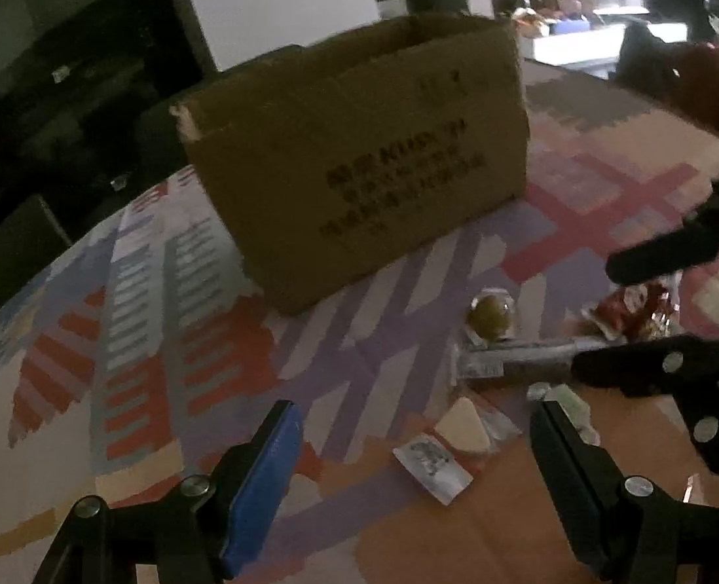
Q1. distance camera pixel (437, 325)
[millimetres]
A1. 256 mm.

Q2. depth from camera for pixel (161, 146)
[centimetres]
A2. 64.8 cm.

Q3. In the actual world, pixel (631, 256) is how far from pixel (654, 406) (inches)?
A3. 3.9 in.

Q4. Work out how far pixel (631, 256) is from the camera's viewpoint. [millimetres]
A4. 140 mm.

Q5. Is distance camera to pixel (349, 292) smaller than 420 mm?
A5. Yep.

